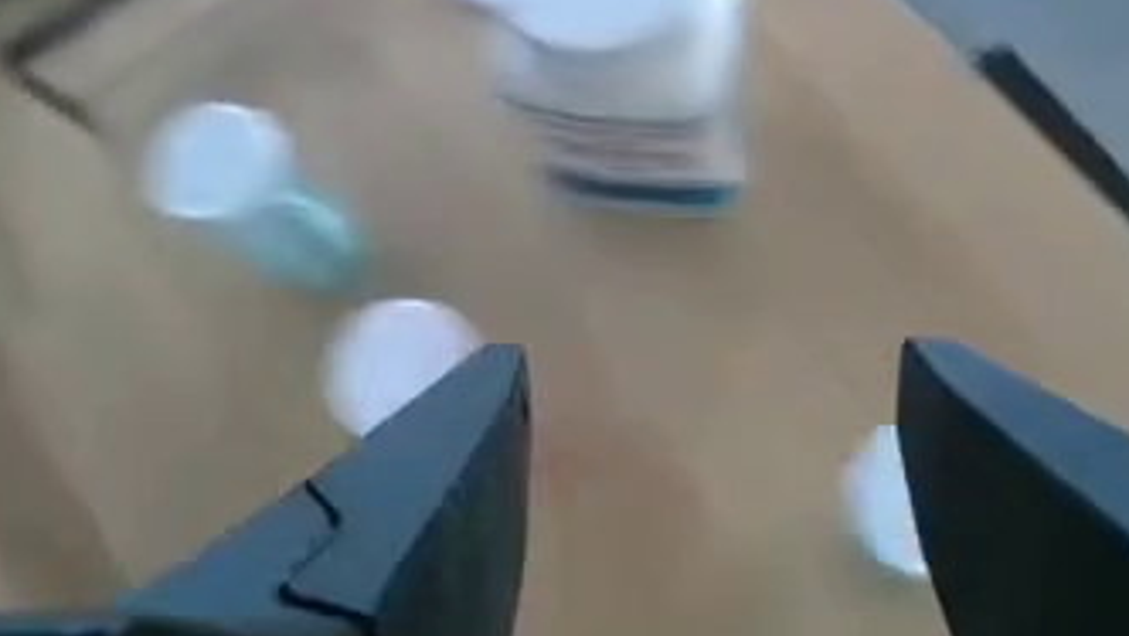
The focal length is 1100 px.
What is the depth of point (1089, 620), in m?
0.071
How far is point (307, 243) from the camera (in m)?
0.258
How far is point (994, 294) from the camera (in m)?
0.255
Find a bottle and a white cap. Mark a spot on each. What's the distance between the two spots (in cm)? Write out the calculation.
Bottle: at (617, 45), depth ≈ 19.9 cm
White cap: at (406, 341), depth ≈ 20.4 cm
Gap across the image ≈ 6.7 cm
Depth gap = 20.4 − 19.9 = 0.5 cm
Total distance = √(gap across the image² + depth gap²) = √(6.7² + 0.5²) = 6.7 cm
